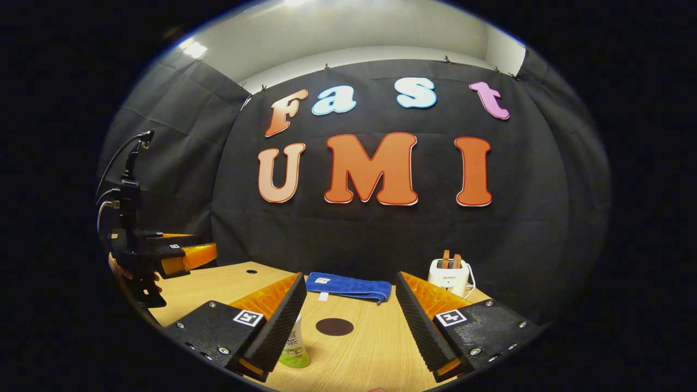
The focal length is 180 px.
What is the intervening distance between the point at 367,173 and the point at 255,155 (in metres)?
0.630

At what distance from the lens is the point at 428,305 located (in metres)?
0.085

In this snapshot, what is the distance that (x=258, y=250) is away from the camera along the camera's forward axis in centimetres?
73.8

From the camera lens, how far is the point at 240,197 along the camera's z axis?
31.52 inches

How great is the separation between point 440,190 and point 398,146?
0.755ft

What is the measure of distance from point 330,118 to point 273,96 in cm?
58.3

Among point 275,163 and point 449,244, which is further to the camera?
point 275,163

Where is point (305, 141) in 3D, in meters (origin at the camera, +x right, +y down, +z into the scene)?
(-0.201, -0.298, 0.726)

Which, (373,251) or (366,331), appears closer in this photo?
(366,331)

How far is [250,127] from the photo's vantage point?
88.5 cm

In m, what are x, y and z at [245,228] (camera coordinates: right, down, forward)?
(-0.533, 0.164, 0.770)

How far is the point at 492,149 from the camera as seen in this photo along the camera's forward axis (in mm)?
479

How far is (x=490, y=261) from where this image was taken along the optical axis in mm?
451

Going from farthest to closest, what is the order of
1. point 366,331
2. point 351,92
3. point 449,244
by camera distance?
point 351,92 > point 449,244 > point 366,331

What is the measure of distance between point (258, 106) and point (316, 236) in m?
1.051

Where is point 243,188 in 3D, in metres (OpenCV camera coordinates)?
(-0.566, -0.070, 0.804)

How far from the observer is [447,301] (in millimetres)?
82

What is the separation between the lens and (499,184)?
0.463 m

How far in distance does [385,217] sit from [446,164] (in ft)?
1.001

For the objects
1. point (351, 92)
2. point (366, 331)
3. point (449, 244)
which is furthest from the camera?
point (351, 92)

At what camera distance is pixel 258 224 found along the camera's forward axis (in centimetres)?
75.0

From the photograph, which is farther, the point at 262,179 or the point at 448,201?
the point at 262,179

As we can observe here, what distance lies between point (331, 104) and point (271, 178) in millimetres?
496
